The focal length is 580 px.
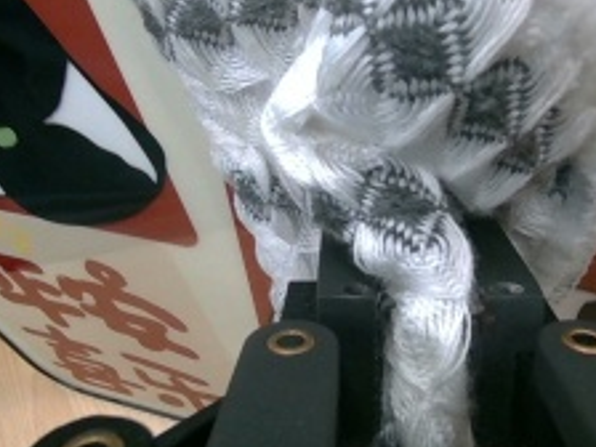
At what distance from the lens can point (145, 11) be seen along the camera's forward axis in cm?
8.2

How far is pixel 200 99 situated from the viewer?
0.09m

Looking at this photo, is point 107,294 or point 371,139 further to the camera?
point 107,294

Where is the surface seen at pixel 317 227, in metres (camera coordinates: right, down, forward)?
(0.003, 0.001, 0.093)

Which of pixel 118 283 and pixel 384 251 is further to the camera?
pixel 118 283

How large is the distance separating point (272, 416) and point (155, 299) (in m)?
0.14

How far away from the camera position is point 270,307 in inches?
6.77

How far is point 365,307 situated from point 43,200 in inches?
4.96

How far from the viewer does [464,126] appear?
72mm

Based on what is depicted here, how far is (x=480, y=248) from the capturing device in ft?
0.27

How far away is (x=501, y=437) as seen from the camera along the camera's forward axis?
78 millimetres

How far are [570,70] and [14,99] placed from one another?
0.12m

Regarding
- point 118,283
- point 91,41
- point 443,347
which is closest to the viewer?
point 443,347

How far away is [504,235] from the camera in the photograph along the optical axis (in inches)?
3.32

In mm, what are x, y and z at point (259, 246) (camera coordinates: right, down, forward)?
(-7, 4, 109)

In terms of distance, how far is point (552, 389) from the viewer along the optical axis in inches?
2.53

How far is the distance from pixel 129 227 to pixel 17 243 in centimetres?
5.7

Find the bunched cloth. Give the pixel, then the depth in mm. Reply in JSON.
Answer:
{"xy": [421, 73], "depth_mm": 68}
